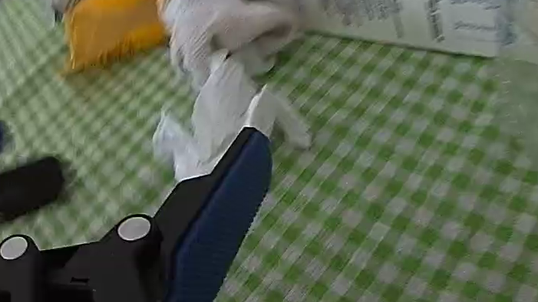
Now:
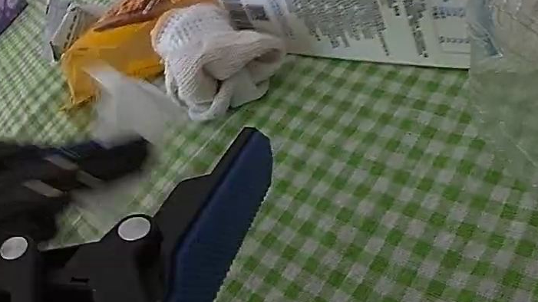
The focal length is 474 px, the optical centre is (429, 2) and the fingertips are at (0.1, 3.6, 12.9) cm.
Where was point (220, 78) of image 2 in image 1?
[228, 50]
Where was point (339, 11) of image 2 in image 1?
out of view
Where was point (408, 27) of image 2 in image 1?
[425, 10]
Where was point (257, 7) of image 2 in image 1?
out of view
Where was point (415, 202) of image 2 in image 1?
[423, 190]
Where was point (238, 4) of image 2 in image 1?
out of view
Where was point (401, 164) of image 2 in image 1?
[410, 150]
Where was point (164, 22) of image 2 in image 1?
out of view
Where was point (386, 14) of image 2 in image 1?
out of view
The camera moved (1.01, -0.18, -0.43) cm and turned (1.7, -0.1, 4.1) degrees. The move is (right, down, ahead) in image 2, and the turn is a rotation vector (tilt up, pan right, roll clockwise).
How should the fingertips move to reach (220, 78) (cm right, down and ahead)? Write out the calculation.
Same point in image 1: (228, 50)
Lens distortion: too large to triangulate
Depth by eye ≈ 24.7 cm
Right of the camera ≈ -11.8 cm
Down from the camera ≈ 4.3 cm
Offset = (right, down, depth) - fingertips = (-11.8, 4.3, 24.7) - (0.1, 3.6, 12.9) = (-11.9, 0.7, 11.8) cm
Would closing now pinch that exact spot? no
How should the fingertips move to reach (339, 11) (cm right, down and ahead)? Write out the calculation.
Same point in image 1: out of view, so can't triangulate
Depth by eye ≈ 25.8 cm
Right of the camera = (x - centre x) * depth / focal length = (339 - 429) * 25.8 / 474 = -4.9 cm
Down from the camera = (y - centre y) * depth / focal length = (11 - 2) * 25.8 / 474 = 0.5 cm
Offset = (right, down, depth) - fingertips = (-4.9, 0.5, 25.8) - (0.1, 3.6, 12.9) = (-5.0, -3.1, 12.9) cm
Would closing now pinch that exact spot? no
